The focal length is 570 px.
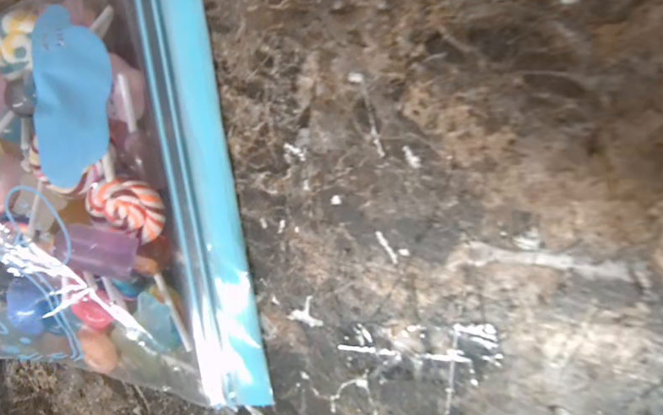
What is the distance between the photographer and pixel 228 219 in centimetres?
19.8

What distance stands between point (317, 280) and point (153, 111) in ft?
0.252

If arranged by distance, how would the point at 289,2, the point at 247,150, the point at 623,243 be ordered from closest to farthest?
the point at 623,243 < the point at 289,2 < the point at 247,150

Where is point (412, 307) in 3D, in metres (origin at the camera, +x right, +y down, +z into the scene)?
(0.025, 0.027, 0.173)

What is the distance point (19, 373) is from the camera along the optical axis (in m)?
0.309

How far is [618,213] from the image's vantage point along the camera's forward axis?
13.6 centimetres

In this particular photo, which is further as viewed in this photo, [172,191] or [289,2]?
[172,191]

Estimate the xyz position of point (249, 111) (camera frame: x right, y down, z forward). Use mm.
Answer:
(-27, -30, 186)

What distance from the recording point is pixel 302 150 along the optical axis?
0.179m

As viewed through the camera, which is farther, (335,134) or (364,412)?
(364,412)

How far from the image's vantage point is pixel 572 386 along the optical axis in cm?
15.4

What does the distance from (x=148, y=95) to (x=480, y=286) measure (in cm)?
12.2

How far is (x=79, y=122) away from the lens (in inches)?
7.80

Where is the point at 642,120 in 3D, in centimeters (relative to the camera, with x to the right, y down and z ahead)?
(7.2, -1.9, 12.8)

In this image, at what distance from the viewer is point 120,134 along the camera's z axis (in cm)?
19.8

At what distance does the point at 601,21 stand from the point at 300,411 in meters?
0.153

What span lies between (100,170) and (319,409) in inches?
4.31

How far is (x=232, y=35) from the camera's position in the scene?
182mm

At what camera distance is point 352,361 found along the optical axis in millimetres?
191

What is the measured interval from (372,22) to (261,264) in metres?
0.088

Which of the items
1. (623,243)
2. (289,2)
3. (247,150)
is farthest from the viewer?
(247,150)

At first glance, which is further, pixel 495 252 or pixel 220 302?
pixel 220 302
